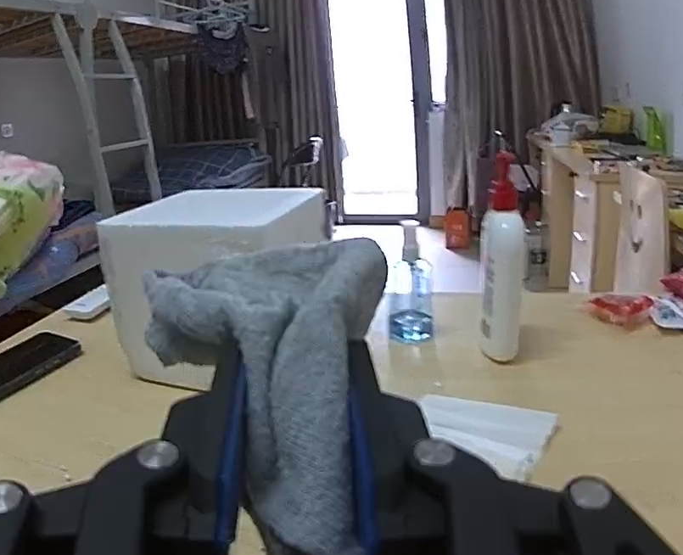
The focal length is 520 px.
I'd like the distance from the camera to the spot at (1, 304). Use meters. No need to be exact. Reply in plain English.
The z-distance from the camera to the spot at (1, 304) is 1.35 m.
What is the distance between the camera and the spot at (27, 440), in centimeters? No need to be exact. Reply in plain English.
The camera is separated from the spot at (27, 440) by 36 cm.
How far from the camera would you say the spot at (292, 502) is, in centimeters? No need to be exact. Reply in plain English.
In camera coordinates, the spot at (292, 502) has a depth of 9 cm.
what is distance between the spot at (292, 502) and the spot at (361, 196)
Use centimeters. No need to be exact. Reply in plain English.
A string stretched from the spot at (292, 502) to the spot at (361, 196) would measure 393 cm.
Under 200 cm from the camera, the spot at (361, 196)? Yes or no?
No
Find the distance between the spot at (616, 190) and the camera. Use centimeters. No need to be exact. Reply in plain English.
From the viewpoint of this photo, the spot at (616, 190) is 152 cm away.
